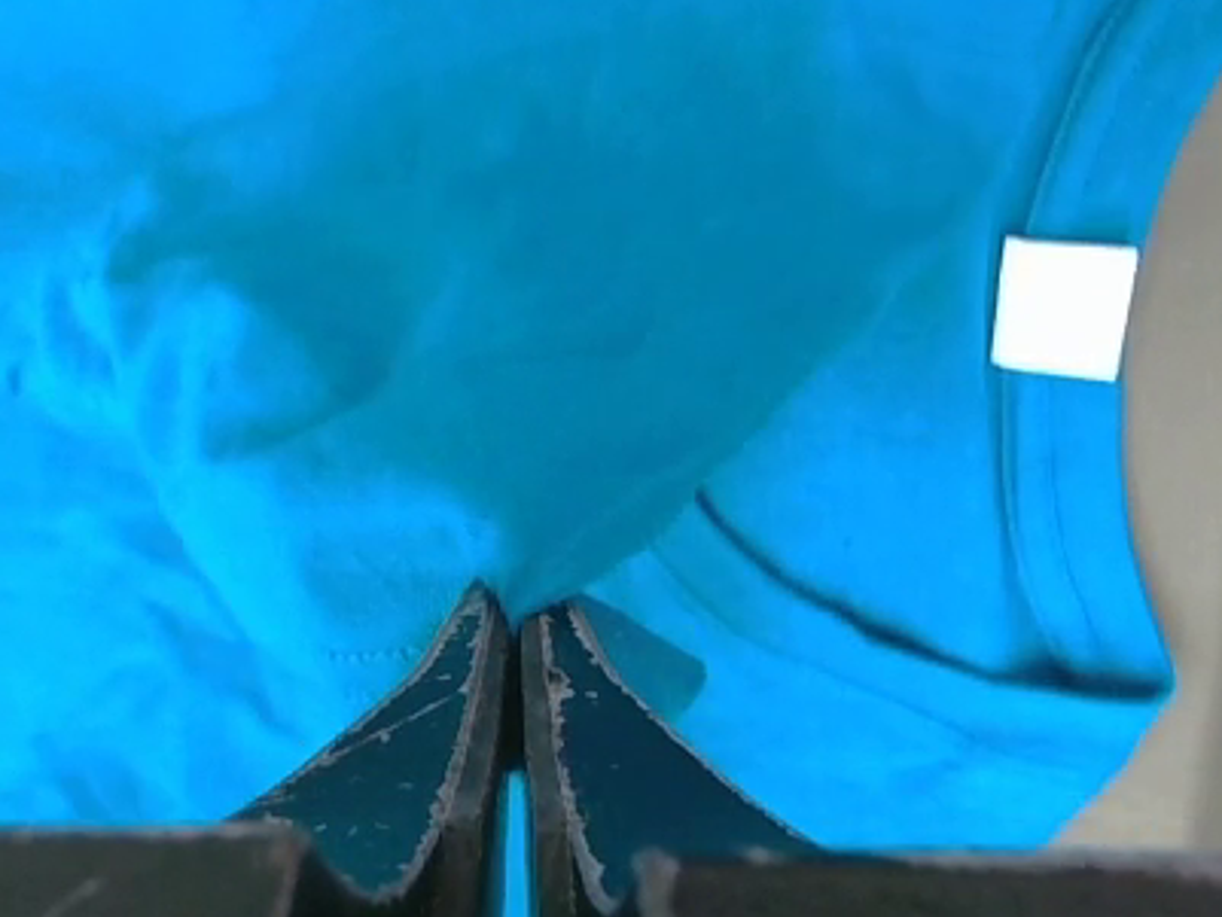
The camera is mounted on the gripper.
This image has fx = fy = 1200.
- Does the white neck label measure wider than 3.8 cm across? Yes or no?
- no
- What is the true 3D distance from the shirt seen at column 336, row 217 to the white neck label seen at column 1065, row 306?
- 15.1 cm
